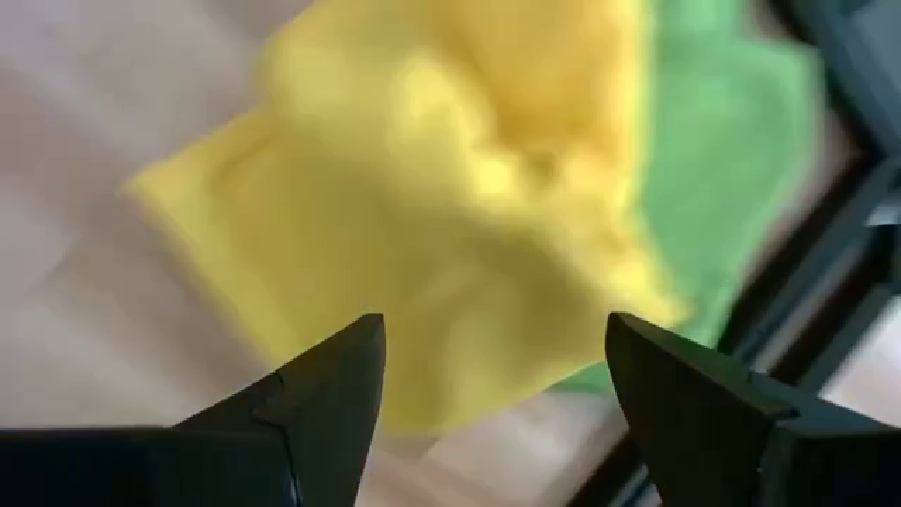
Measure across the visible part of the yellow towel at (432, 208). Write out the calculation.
Actual size ≈ 17.5 cm
Endpoints: (173, 240), (635, 184)
Apparent size = √((635 − 173)² + (240 − 184)²) = 465 px
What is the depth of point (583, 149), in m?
0.162
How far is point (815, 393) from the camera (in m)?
0.261
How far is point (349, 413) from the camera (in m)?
0.079
